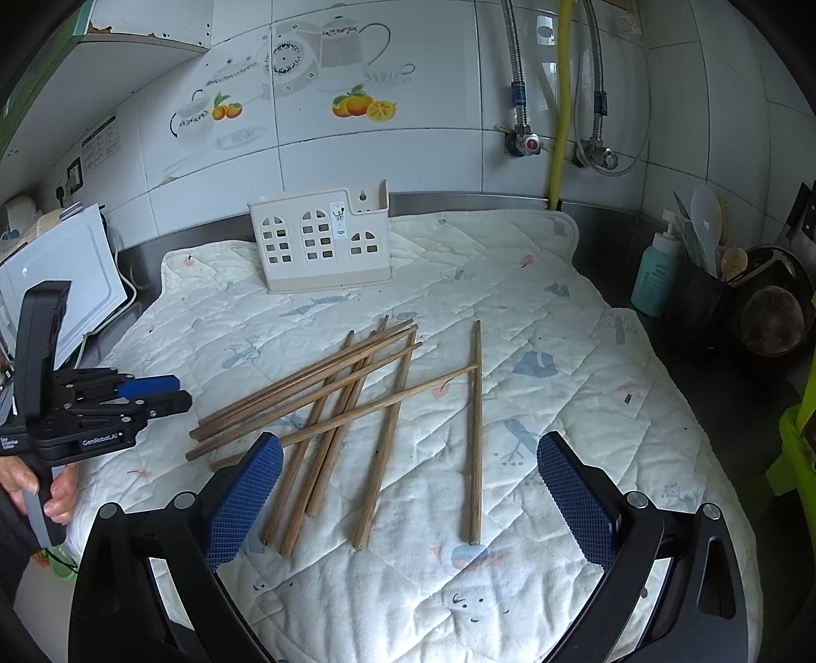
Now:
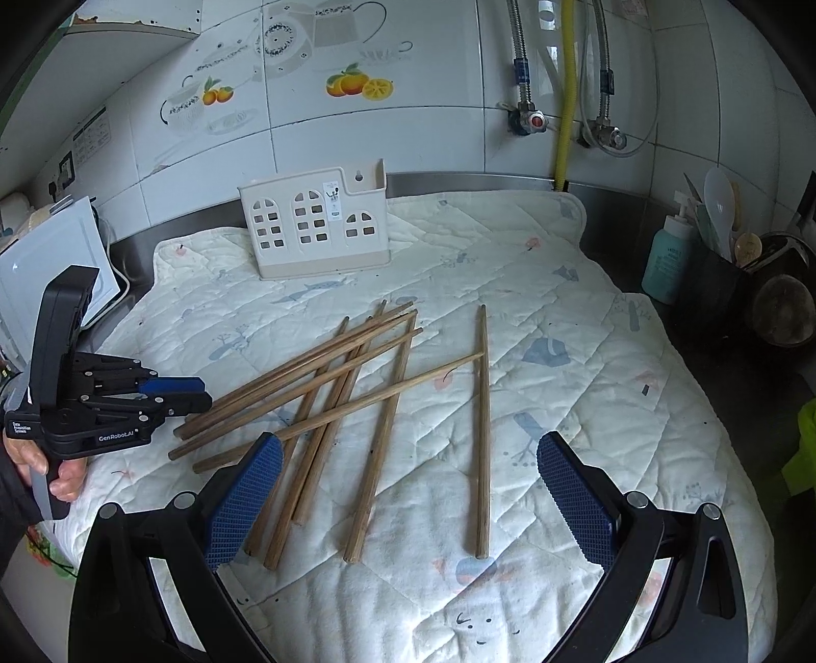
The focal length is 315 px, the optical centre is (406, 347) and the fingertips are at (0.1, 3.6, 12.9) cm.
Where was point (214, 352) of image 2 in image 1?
[226, 361]
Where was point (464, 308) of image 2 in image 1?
[461, 324]
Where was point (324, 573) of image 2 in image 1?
[334, 559]
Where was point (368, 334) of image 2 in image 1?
[372, 347]
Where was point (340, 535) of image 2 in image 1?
[348, 525]
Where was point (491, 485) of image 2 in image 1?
[483, 481]
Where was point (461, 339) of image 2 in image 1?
[457, 352]
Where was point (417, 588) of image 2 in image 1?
[417, 571]
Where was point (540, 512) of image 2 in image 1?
[527, 506]
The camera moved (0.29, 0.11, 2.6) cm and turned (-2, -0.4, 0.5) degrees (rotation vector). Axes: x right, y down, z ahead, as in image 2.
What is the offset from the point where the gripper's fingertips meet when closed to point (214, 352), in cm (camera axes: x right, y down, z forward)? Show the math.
Match in image 1: (226, 361)
Lens distortion: too large to triangulate
Estimated depth ~ 28.6 cm
Right of the camera ~ -20.2 cm
Down from the camera ~ 0.6 cm
Offset = (right, down, depth) - fingertips = (-20.2, 0.6, 28.6) - (0.1, 3.6, 12.9) = (-20.3, -3.0, 15.7) cm
Between the fingers? no
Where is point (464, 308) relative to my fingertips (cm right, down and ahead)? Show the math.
Match in image 1: (461, 324)
Lens distortion: small
Without the rotation = (461, 324) rotated by (2, 0.4, -0.5) degrees = (463, 312)
Shift in y = 312 - 308 = 4 px, too small to triangulate
Estimated depth ~ 31.9 cm
Right of the camera = (x - centre x) * depth / focal length = (464 - 406) * 31.9 / 315 = 5.9 cm
Down from the camera = (y - centre y) * depth / focal length = (308 - 347) * 31.9 / 315 = -3.9 cm
Offset = (right, down, depth) - fingertips = (5.9, -3.9, 31.9) - (0.1, 3.6, 12.9) = (5.8, -7.5, 19.0) cm
Between the fingers? no
